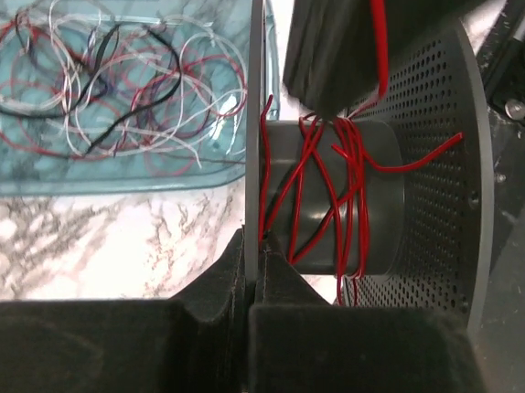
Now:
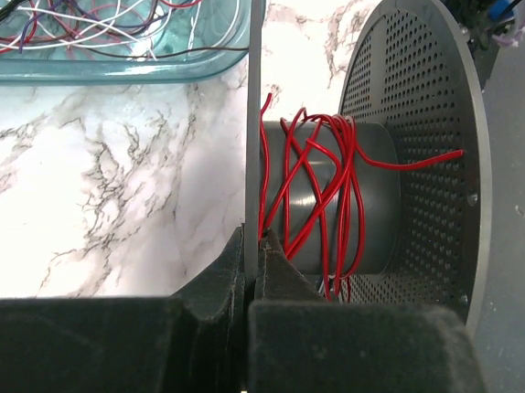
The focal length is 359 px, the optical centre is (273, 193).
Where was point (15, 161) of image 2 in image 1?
[106, 228]
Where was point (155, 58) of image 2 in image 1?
[205, 153]
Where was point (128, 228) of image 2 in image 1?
[173, 281]
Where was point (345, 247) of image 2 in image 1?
moved
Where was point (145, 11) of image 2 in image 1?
[201, 120]
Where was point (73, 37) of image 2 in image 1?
[149, 143]
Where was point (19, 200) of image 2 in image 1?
[105, 256]
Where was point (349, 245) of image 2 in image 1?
moved
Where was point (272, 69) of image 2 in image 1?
hidden
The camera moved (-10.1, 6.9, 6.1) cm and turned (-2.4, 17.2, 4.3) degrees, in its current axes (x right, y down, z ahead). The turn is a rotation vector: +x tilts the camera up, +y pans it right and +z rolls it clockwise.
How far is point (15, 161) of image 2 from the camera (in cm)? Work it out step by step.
Match in image 1: (106, 228)
Lens distortion: small
With the camera's turn undone = (106, 228) rotated by (2.4, -17.2, -4.3) degrees = (-47, 239)
Shift in y = 239 - 161 = 78 px
Pixels from centre = 239 - 193 = 46 px
Depth = (focal length * move down - pixels from centre * move ahead) / shift = (359 * 6.9 - 46 * 6.1) / 78 = (2477.1 - 280.6) / 78 = 2196.5 / 78 = 28.2 cm
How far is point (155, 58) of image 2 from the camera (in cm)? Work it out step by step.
Match in image 1: (205, 153)
Lens distortion: small
With the camera's turn undone = (205, 153) rotated by (2.4, -17.2, -4.3) degrees = (78, 142)
Shift in y = 142 - 58 = 84 px
Pixels from centre = 142 - 193 = -51 px
Depth = (focal length * move down - pixels from centre * move ahead) / shift = (359 * 6.9 - (-51) * 6.1) / 84 = (2477.1 - (-311.1)) / 84 = 2788.2 / 84 = 33.2 cm
